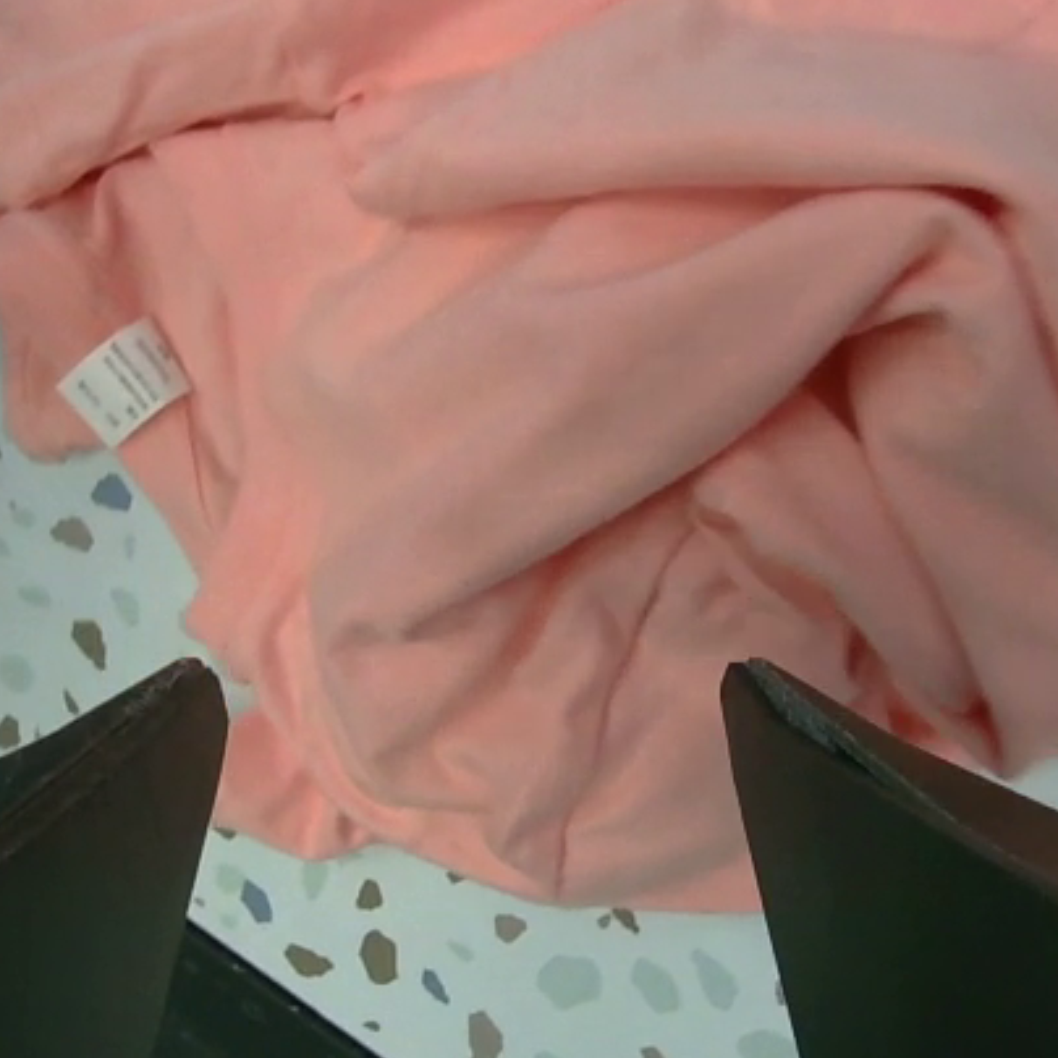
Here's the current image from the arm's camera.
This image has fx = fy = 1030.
If the robot picked up the pink cloth at x=663, y=291, it would carry it to the white care label by moving it to the left in the frame.
Pushing the pink cloth at x=663, y=291 to the white care label moves it, in depth from the camera, farther
